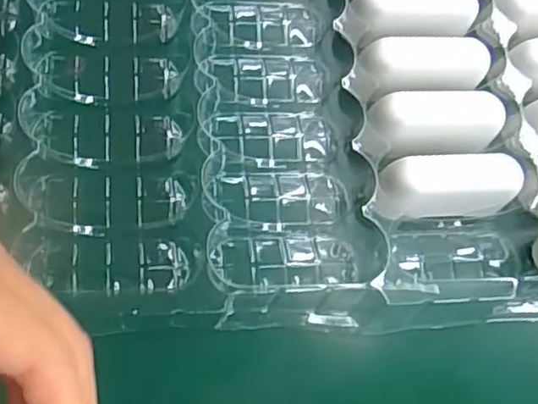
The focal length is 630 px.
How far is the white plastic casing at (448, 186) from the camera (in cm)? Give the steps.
Endpoints: (376, 189), (523, 183)
True size ≈ 6.5 cm
Size in the image = √((523 − 376)² + (189 − 183)²) = 147 px
Distance from the camera = focal length × true size / size in the image = 630 × 6.5 / 147 = 27.9 cm
